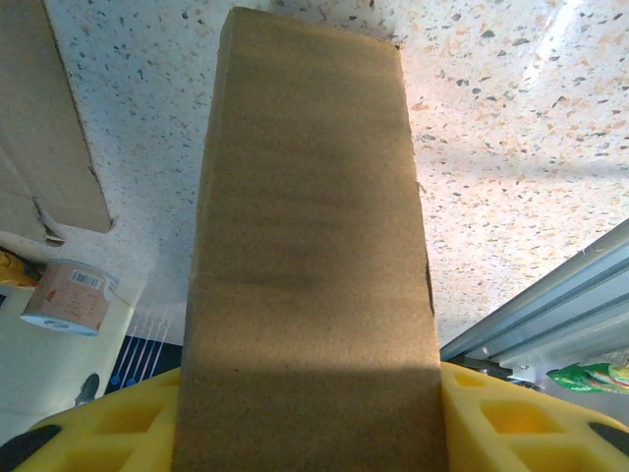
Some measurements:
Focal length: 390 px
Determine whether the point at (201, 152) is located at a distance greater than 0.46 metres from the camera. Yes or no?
No.
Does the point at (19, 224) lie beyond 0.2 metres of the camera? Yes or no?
Yes.
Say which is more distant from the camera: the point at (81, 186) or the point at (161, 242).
The point at (161, 242).
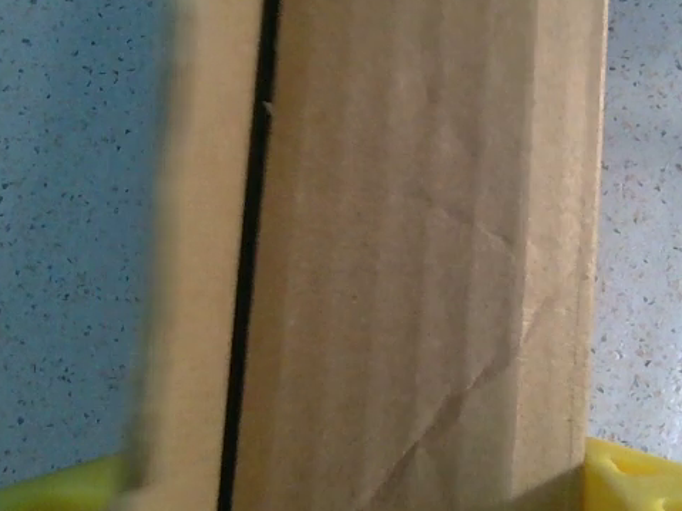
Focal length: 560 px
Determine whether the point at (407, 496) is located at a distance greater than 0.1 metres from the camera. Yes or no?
No.
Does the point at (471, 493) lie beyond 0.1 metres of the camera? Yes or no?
No.
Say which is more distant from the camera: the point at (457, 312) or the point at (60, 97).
The point at (60, 97).
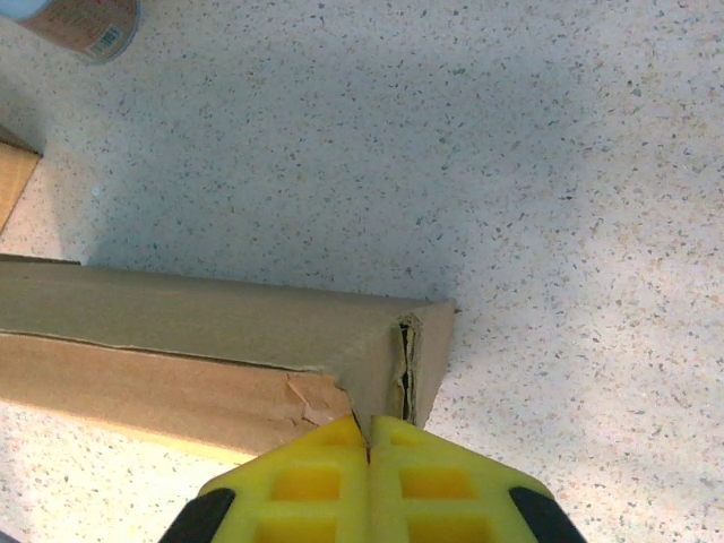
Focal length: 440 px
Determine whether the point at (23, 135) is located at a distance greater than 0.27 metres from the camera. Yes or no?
Yes.
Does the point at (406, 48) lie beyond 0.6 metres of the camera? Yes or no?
No.
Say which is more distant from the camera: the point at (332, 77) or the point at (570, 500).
The point at (332, 77).
